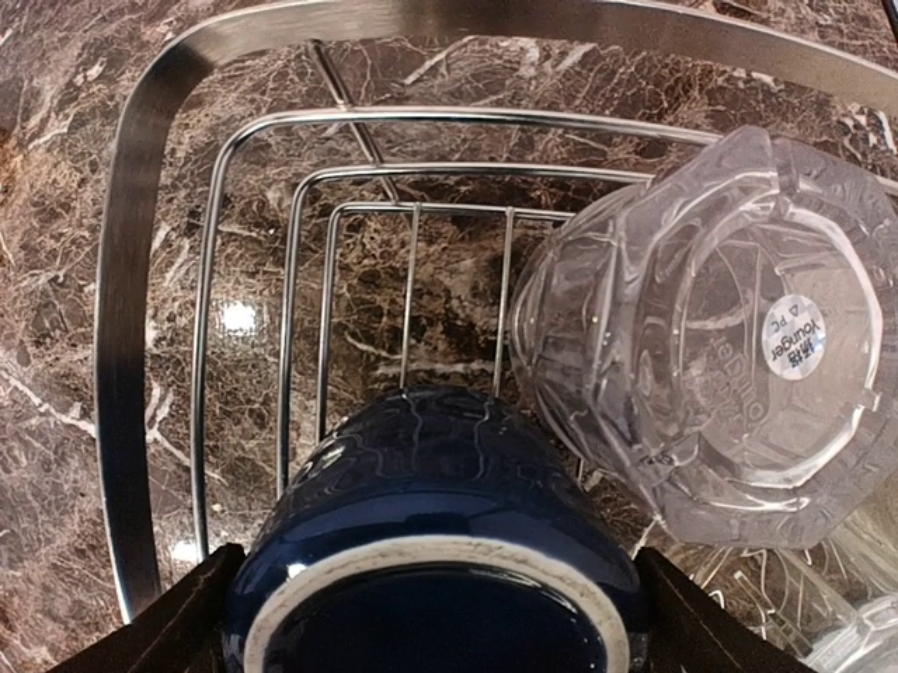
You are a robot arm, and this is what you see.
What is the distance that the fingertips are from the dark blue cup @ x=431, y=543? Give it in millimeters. 37 mm
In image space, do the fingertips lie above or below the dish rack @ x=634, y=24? below
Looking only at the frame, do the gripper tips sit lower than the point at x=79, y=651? no
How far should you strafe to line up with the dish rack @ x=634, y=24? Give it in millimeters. right by 32 mm
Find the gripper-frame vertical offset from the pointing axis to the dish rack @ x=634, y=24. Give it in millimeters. up by 107 mm
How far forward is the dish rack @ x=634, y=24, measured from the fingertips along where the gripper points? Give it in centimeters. 1.7 cm
